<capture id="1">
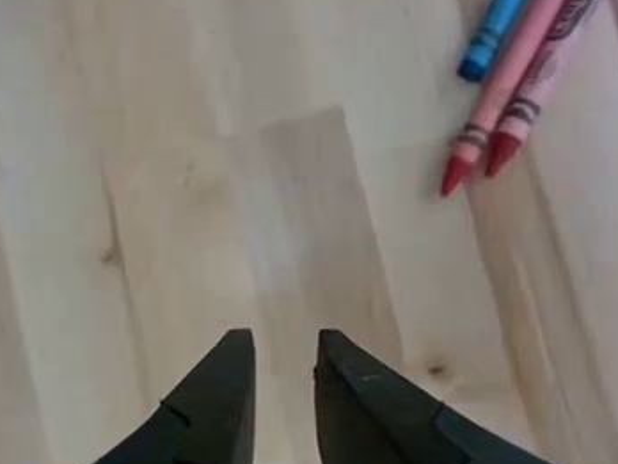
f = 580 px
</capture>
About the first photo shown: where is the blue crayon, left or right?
right

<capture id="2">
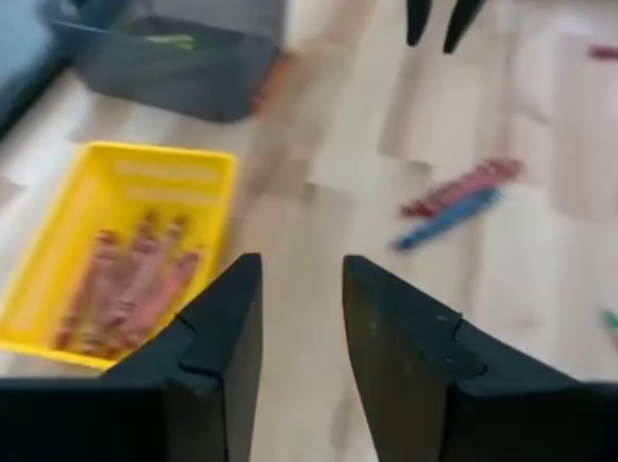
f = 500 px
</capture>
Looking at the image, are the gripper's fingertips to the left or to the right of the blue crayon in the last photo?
left

